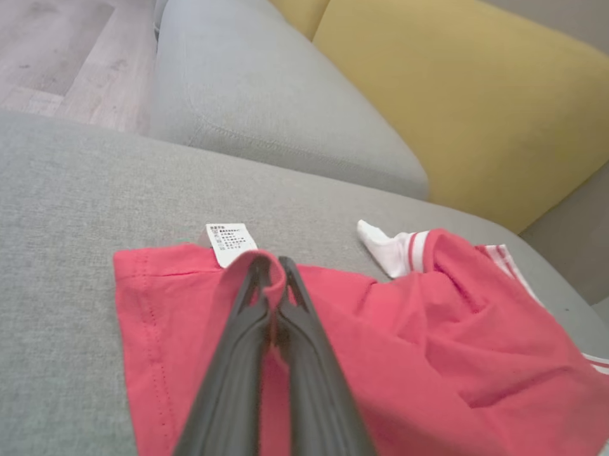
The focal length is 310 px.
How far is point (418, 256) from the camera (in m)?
0.252
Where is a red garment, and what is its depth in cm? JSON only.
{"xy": [475, 382], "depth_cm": 18.7}
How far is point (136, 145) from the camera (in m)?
0.284
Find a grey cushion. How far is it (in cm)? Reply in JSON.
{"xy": [255, 100], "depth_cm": 52.6}
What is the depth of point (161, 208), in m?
0.228
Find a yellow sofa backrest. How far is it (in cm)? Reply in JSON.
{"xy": [509, 103], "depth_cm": 60.0}
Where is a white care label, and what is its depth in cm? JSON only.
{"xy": [229, 238], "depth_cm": 18.7}
